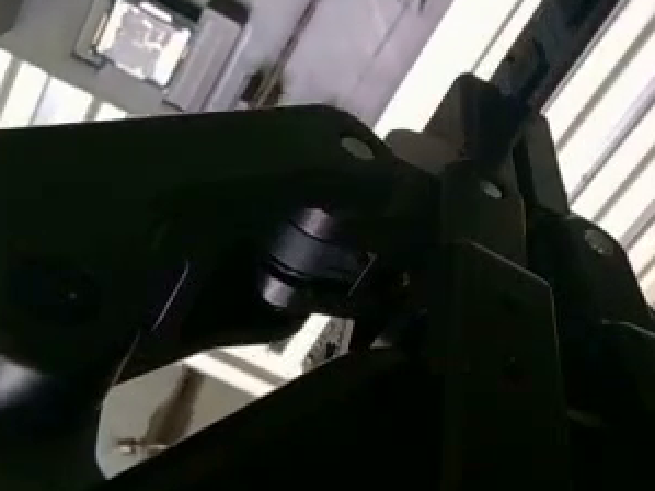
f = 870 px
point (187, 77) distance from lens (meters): 0.388
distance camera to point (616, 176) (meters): 0.398
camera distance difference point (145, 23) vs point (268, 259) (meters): 0.265
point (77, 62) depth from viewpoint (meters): 0.394
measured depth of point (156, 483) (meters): 0.069
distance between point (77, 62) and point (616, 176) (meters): 0.251
